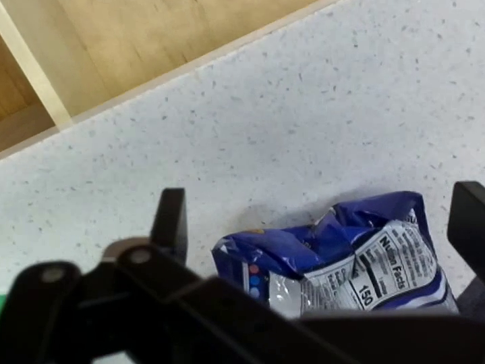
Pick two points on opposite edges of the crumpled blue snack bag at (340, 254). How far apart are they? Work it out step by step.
Actual size ≈ 11.5 cm
Edges: (212, 257), (435, 252)
Apparent size = √((435 − 212)² + (257 − 252)²) = 223 px
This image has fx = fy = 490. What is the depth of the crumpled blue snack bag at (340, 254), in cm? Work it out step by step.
Depth = focal length × actual size / apparent size = 490 × 11.5 / 223 = 25.3 cm
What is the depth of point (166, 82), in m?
0.272
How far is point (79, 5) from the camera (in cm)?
40.9
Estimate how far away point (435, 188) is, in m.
0.287
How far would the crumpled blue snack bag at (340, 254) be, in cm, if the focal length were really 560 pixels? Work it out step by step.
Depth = focal length × actual size / apparent size = 560 × 11.5 / 223 = 28.9 cm
